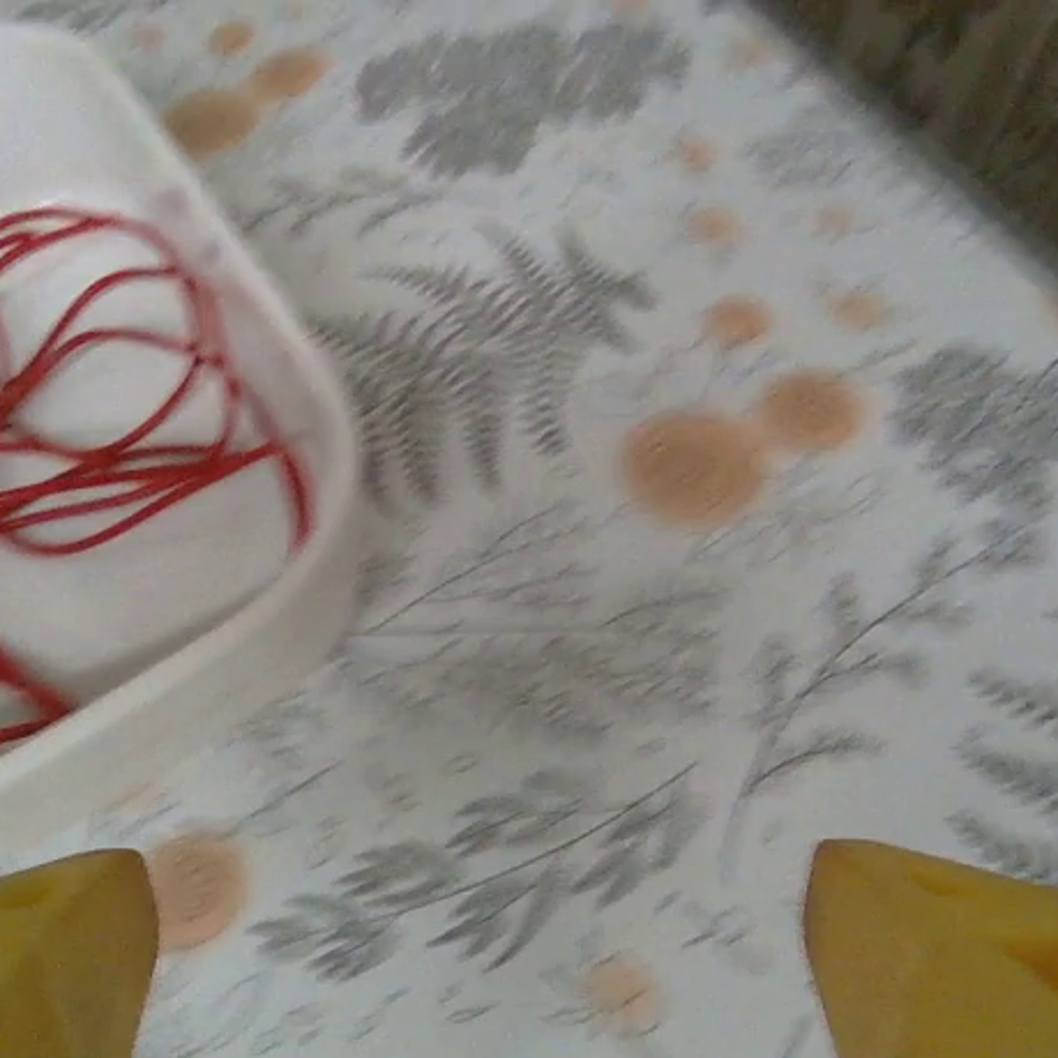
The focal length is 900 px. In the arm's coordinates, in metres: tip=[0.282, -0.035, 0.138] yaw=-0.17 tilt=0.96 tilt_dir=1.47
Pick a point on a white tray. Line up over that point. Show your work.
White tray: pixel (291, 588)
Going straight down, the gripper lands at: (531, 984)
Gap right in the picture ≈ -0.045 m
Gap up in the picture ≈ 0.071 m
Picture right, in the arm's axes = (cos(yaw), sin(yaw)) = (cos(-0.17), sin(-0.17)) = (0.986, -0.169)
Picture up, in the arm's axes = (-sin(yaw), cos(yaw)) = (0.169, 0.986)
Move = gap right * picture right + gap up * picture up = -0.045 * (0.986, -0.169) + 0.071 * (0.169, 0.986) = (-0.032, 0.078) m
Goal = tip + move = (0.282, -0.035) + (-0.032, 0.078) = (0.250, 0.043) m
Length of the move = sqrt((-0.032)^2 + 0.078^2) = 0.084 m
Lined up already (within 0.02 m)? 0.084 >= 0.02, so no
